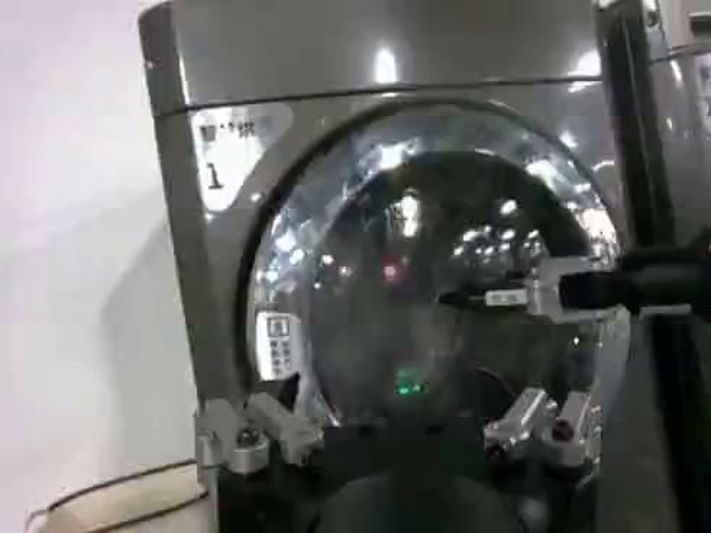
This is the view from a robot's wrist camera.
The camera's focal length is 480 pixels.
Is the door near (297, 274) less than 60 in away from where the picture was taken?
Yes

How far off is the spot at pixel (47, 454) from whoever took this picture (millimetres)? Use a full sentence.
The spot at pixel (47, 454) lies at roughly 1384 mm from the camera.

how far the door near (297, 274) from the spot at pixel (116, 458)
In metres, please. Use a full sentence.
Taking depth into account, the door near (297, 274) and the spot at pixel (116, 458) are 1.156 m apart.

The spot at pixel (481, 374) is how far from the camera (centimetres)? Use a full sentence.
In camera coordinates, the spot at pixel (481, 374) has a depth of 66.2 cm.

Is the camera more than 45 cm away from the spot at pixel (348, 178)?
Yes

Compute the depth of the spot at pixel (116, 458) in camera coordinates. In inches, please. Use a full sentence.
Measured from the camera, the spot at pixel (116, 458) is 55.9 in away.

